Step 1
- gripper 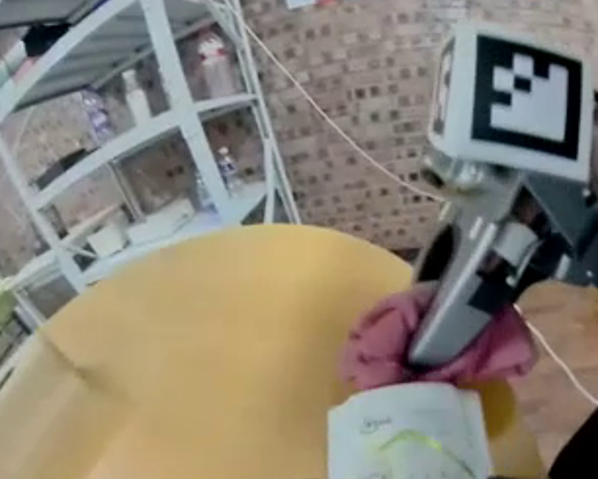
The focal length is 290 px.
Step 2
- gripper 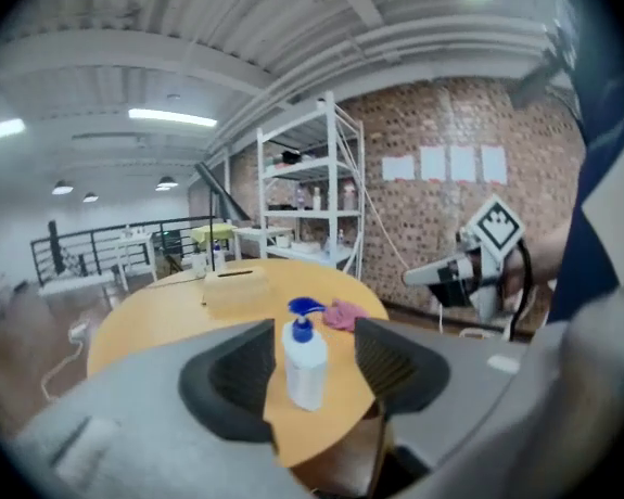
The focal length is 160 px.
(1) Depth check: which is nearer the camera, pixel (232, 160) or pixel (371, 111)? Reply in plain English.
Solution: Comparing pixel (232, 160) with pixel (371, 111), the nearer to the camera is pixel (371, 111).
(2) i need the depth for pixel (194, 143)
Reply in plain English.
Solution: The estimated depth of pixel (194, 143) from the camera is 9.2 ft.
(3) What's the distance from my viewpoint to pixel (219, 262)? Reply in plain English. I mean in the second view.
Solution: Pixel (219, 262) lies at roughly 2.4 ft from the camera.
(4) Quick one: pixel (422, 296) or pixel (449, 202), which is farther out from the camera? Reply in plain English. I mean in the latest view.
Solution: Out of pixel (449, 202) and pixel (422, 296), the one further from the camera is pixel (422, 296).
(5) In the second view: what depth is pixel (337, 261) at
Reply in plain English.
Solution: Seen from the camera, pixel (337, 261) lies at a depth of 4.4 ft.
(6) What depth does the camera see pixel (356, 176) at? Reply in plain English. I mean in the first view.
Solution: Looking through the camera, pixel (356, 176) is about 4.8 ft away.
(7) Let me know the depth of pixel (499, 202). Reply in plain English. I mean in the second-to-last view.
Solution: The camera is separated from pixel (499, 202) by 0.4 ft.
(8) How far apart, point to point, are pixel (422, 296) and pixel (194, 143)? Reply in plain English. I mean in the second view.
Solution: The distance separating pixel (422, 296) and pixel (194, 143) is roughly 16.1 ft.
